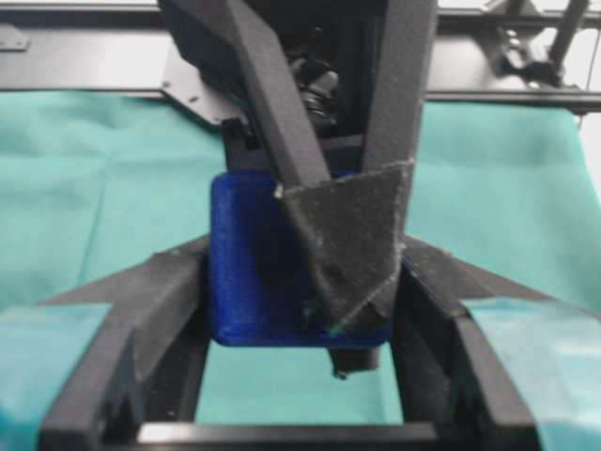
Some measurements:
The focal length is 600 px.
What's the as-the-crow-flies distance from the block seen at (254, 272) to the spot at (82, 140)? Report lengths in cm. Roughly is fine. 50 centimetres
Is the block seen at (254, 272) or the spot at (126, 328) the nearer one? the spot at (126, 328)
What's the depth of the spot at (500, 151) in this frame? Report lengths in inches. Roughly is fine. 23 inches
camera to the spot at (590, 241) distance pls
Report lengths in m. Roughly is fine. 0.52 metres
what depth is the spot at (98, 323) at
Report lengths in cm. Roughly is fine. 9 centimetres
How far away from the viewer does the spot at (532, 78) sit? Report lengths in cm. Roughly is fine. 67 centimetres
